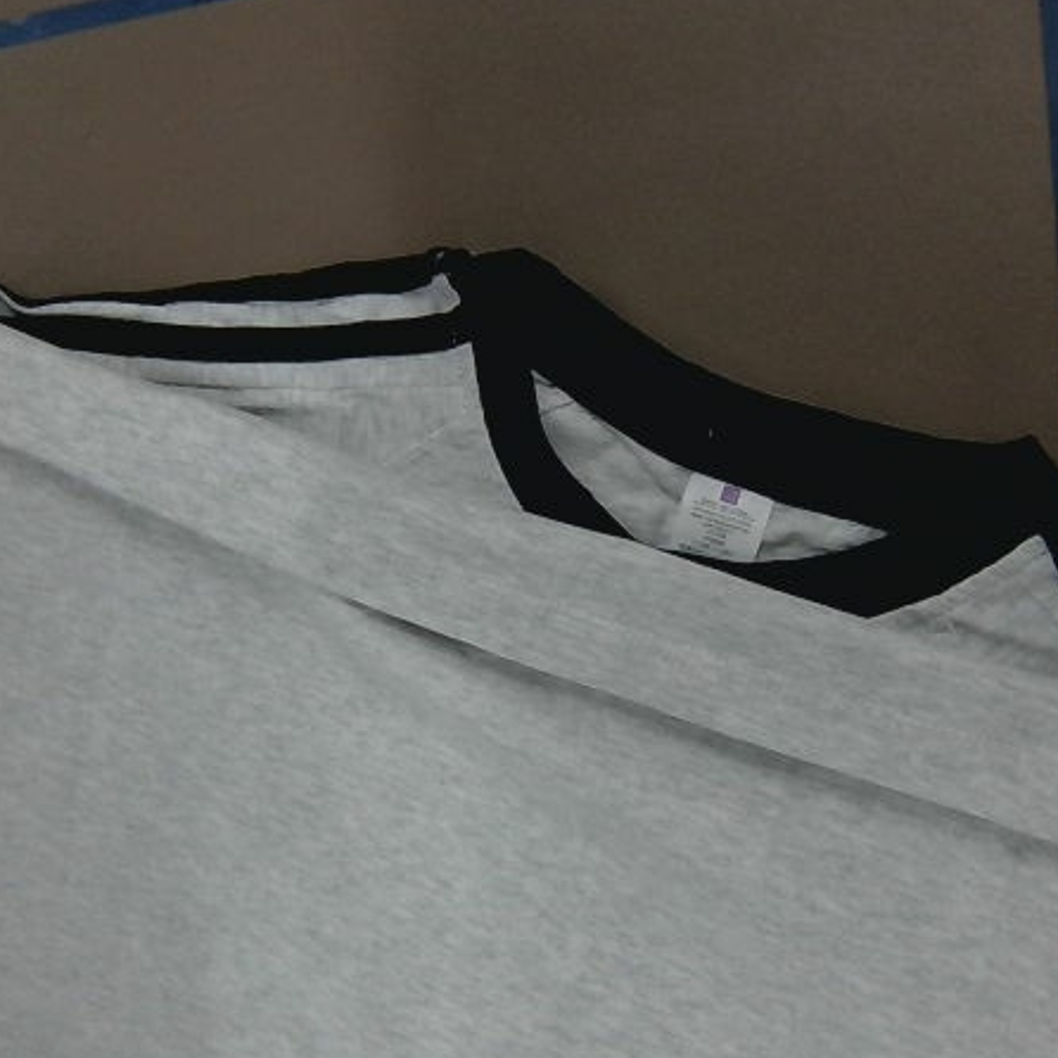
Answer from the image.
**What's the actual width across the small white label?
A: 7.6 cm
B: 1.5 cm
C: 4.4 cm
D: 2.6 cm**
D

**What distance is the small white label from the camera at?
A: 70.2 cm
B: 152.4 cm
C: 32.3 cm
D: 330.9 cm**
C

